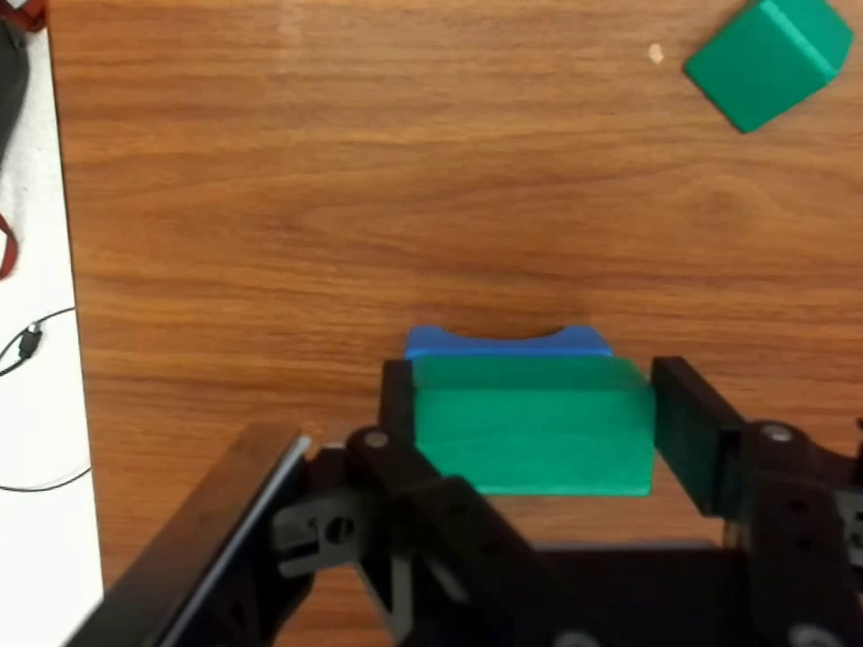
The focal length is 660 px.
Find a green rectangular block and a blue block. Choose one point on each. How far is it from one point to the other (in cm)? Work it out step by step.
Green rectangular block: pixel (536, 431), depth ≈ 16.4 cm
Blue block: pixel (509, 345), depth ≈ 19.6 cm
Difference in the image plane ≈ 2.1 cm
Depth difference = 19.6 - 16.4 = 3.2 cm
Straight-line distance = √(difference in the image plane² + depth difference²) = √(2.1² + 3.2²) = 3.8 cm
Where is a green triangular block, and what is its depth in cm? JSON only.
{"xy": [769, 64], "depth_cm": 18.0}
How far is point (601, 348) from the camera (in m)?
0.19
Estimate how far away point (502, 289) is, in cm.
21.4
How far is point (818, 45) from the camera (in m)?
0.17
